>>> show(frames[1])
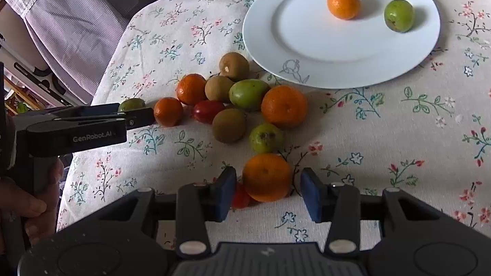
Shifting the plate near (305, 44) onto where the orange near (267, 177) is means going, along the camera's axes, 0.035 meters to the left, 0.104 meters down and 0.078 meters back.
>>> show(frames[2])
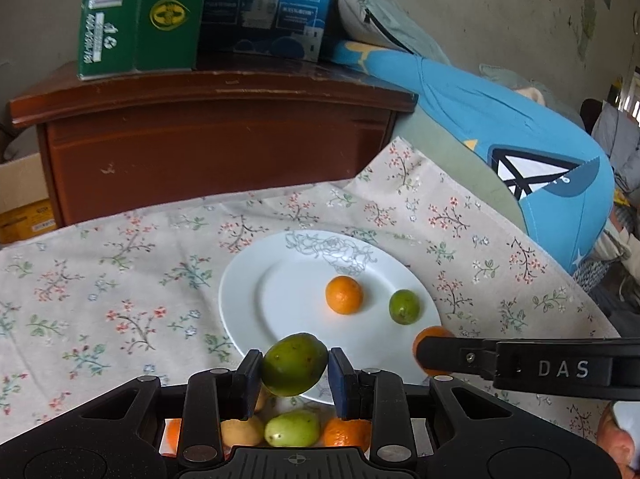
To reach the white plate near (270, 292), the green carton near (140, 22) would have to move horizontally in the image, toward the right.
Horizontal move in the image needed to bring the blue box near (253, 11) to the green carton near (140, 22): left.
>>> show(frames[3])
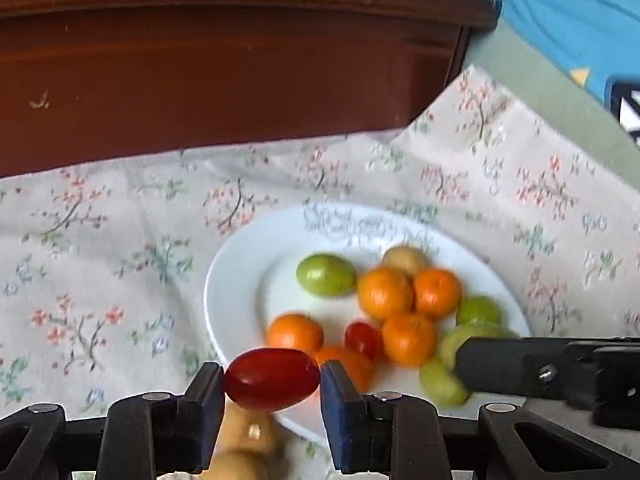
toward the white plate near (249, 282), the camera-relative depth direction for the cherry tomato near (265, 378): farther
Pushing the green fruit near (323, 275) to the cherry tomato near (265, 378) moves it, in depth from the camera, closer
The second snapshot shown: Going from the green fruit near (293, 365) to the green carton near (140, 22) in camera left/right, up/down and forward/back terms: 0.134 meters to the left, 0.258 meters up and 0.060 meters forward.
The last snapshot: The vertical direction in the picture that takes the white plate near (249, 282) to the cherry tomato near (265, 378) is down.
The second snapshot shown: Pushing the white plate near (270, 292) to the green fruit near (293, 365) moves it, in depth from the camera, closer
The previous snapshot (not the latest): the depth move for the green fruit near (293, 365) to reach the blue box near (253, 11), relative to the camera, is farther
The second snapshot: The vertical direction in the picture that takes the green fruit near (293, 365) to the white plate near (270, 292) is up.
